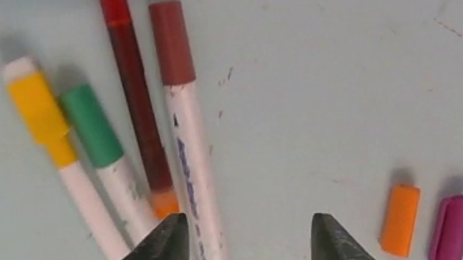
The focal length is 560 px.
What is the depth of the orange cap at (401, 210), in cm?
25.2
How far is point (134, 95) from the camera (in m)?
0.204
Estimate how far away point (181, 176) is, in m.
0.224
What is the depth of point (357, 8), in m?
0.224
